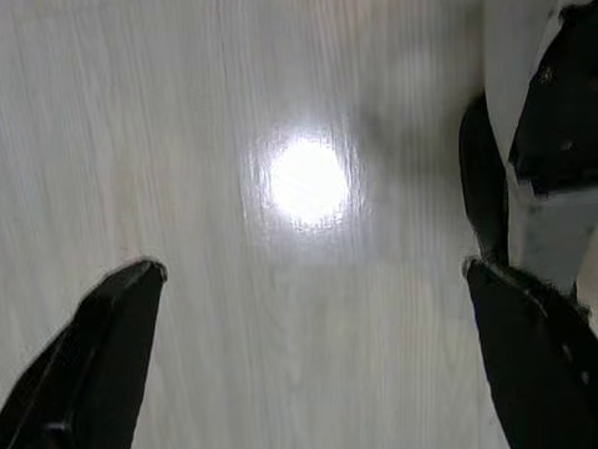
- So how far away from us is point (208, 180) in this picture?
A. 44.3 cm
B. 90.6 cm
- A.
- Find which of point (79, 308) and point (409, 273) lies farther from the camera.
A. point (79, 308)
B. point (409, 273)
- B.
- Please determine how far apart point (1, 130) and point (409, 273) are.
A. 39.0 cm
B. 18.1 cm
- A.
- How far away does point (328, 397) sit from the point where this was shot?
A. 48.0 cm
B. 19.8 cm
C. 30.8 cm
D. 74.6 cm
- A.
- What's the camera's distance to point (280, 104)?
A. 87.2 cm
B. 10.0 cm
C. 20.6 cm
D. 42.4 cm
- D.
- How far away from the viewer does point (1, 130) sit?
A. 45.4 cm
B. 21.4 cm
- A.
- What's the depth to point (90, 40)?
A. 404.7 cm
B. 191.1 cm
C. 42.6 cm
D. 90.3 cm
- C.
